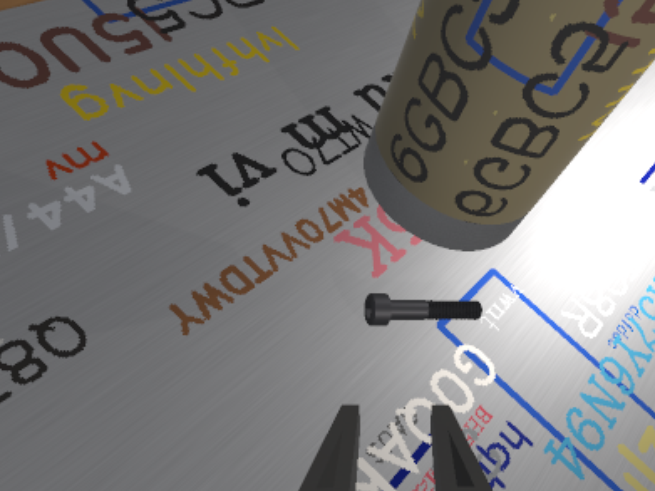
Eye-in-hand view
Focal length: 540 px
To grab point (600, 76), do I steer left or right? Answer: right
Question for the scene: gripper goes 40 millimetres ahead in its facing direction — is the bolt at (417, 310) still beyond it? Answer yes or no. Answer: yes
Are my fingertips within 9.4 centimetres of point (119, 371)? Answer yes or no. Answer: yes
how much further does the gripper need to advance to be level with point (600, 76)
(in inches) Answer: 1.9 inches
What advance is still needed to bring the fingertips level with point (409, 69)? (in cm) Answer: 7.5 centimetres
